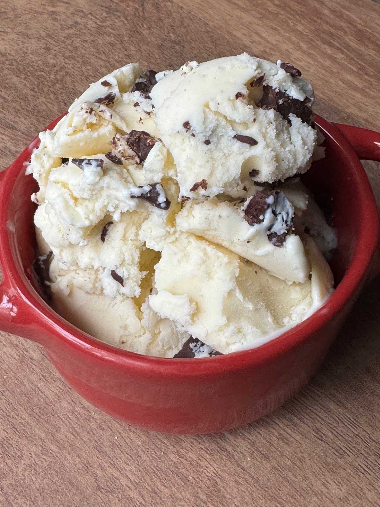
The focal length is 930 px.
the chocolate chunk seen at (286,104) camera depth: 27.8 cm
